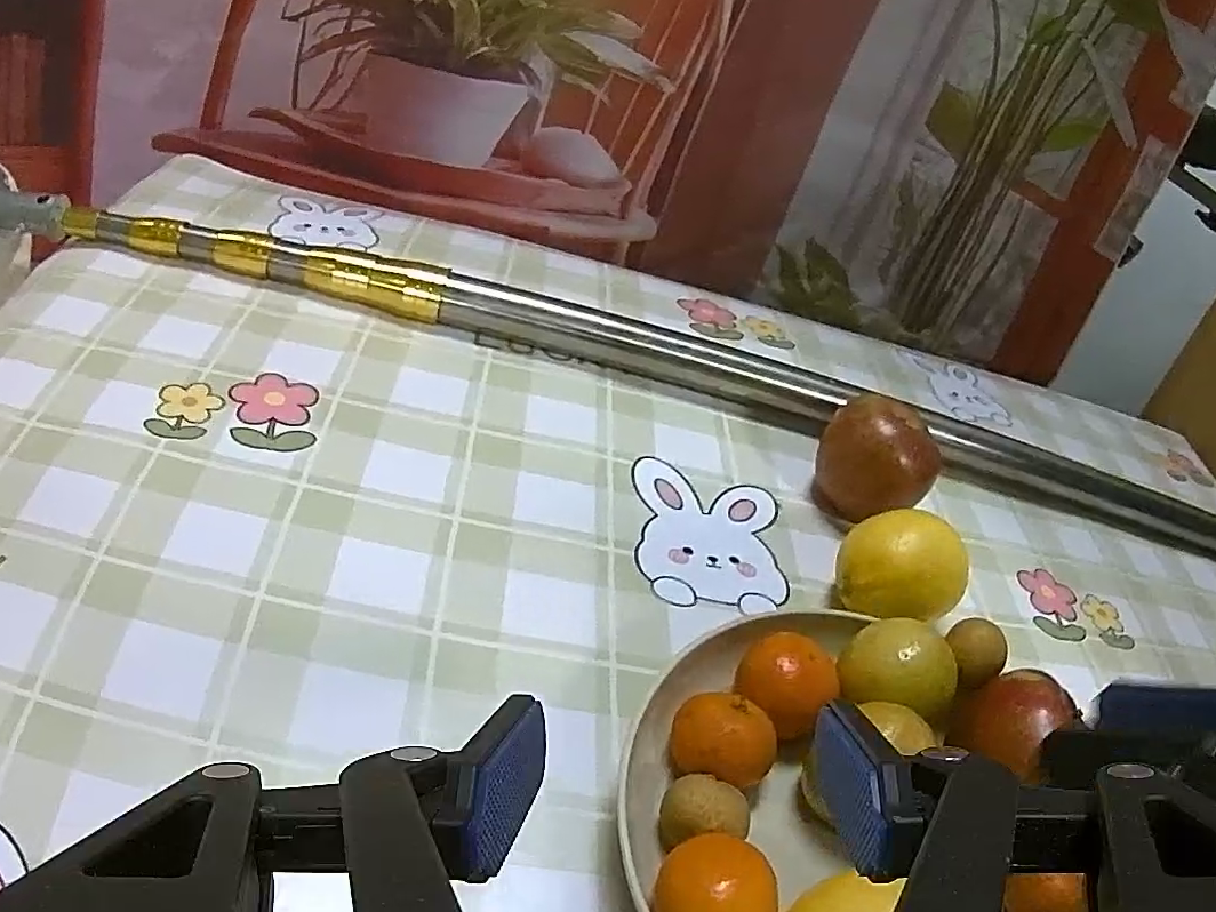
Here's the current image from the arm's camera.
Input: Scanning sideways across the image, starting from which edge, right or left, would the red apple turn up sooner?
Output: Right
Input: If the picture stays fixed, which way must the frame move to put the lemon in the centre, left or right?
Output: Right
